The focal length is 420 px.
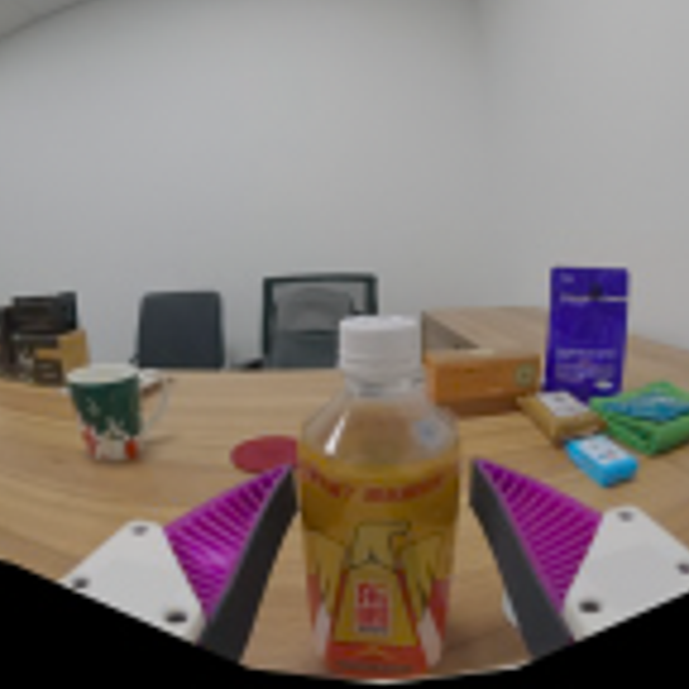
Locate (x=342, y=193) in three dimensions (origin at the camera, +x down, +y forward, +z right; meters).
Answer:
(-0.652, 1.738, -0.019)

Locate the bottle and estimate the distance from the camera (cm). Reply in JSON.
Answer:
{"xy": [380, 490], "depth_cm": 12.7}

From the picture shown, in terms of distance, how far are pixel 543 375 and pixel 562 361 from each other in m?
0.04

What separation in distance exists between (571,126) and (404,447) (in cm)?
137.1

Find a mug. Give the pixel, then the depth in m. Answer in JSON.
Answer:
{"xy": [117, 399], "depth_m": 0.385}

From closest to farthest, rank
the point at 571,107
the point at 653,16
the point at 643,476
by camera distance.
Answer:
the point at 643,476, the point at 653,16, the point at 571,107

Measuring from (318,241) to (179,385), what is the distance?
47.24 inches

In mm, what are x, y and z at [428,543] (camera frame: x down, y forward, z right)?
(72, 137, 28)

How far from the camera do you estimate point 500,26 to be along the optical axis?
136.9cm

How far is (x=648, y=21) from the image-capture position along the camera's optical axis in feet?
1.86

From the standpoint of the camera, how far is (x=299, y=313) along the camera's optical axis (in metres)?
1.43

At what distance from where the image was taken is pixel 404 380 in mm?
141

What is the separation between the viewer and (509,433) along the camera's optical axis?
46.5 cm

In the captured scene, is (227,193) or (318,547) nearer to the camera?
(318,547)

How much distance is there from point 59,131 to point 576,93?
7.568ft

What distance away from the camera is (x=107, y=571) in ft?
0.23

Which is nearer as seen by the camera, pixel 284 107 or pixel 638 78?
pixel 638 78

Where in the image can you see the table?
[40, 466]

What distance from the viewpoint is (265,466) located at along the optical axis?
1.351ft

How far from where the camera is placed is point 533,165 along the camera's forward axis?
1.36 m
